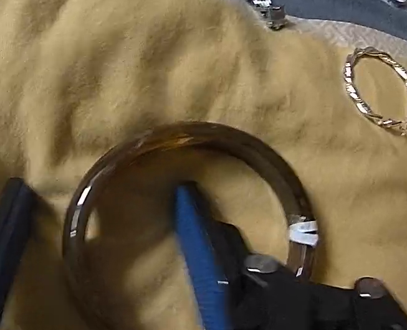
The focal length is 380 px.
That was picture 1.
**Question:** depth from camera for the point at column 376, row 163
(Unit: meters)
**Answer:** approx. 0.134 m

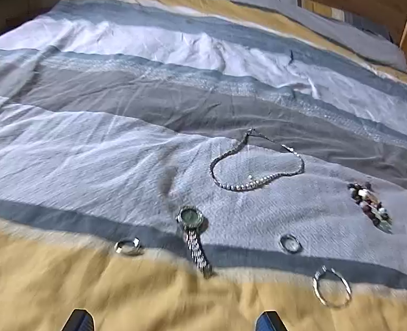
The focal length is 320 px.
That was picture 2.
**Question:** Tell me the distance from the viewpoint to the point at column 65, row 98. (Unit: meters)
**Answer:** approx. 0.438 m

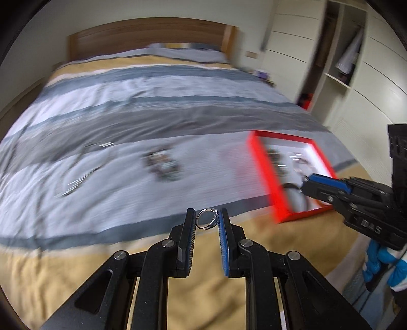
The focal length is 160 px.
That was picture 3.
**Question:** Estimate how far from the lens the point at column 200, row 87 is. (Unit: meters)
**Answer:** approx. 0.618 m

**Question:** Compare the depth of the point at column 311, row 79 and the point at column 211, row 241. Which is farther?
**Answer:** the point at column 311, row 79

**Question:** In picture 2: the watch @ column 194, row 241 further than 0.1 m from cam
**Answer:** yes

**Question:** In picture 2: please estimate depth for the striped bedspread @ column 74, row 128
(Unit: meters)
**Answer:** approx. 0.378 m

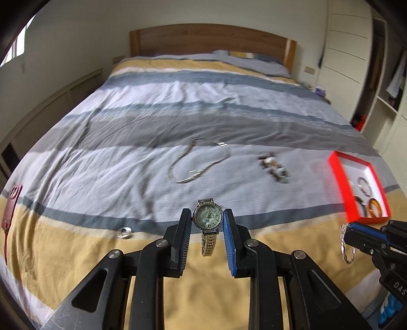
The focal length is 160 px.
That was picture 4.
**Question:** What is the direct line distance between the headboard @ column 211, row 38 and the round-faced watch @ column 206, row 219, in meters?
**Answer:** approx. 1.773 m

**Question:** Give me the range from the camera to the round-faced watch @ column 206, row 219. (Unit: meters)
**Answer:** approx. 0.123 m

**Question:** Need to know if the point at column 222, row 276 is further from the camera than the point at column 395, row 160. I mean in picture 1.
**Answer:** no

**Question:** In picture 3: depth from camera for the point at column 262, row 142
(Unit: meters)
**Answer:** approx. 0.362 m

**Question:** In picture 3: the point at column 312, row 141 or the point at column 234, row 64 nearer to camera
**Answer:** the point at column 312, row 141

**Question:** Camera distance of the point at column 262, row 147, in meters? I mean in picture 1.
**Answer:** approx. 0.115 m

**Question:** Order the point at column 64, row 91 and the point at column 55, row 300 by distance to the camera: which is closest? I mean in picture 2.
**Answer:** the point at column 55, row 300

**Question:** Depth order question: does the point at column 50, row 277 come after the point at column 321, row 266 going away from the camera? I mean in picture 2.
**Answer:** no

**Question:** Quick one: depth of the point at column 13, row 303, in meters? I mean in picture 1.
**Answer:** approx. 0.088 m

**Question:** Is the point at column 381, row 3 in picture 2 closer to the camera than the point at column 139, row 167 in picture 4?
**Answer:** no

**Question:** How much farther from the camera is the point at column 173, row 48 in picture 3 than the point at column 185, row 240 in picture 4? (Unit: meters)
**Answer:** 1.058 m

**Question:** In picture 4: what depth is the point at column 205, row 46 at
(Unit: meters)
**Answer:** approx. 1.239 m

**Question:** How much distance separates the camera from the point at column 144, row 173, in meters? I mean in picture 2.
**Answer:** approx. 0.329 m

